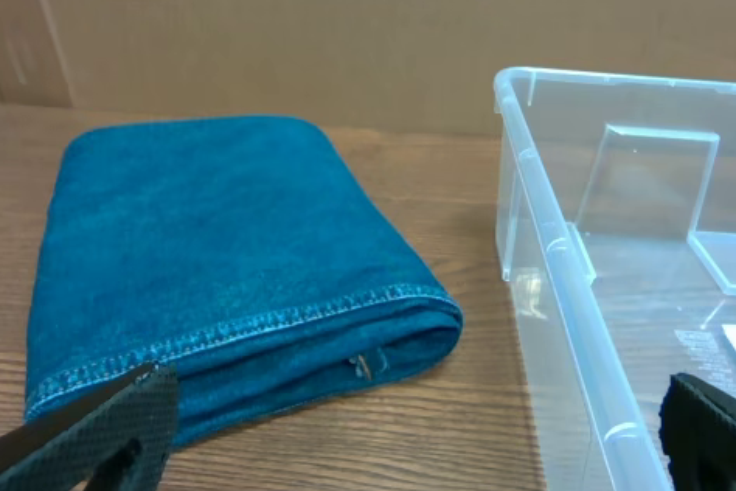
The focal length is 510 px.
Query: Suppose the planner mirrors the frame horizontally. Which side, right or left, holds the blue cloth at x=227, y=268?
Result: right
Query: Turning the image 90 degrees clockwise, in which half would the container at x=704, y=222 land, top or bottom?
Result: bottom
